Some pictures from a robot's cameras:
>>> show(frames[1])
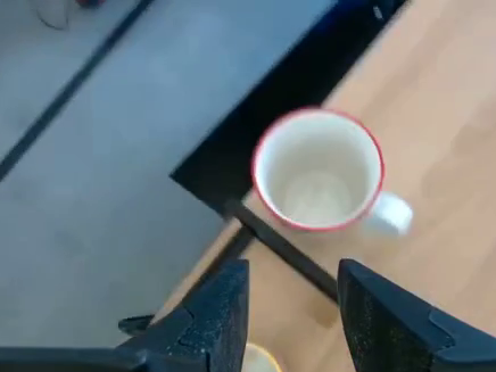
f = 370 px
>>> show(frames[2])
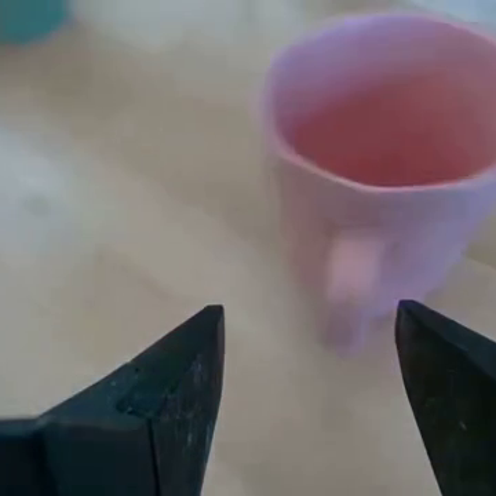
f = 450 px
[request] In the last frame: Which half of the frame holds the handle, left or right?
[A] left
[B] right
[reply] [B] right
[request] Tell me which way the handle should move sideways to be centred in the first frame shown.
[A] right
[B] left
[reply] [B] left
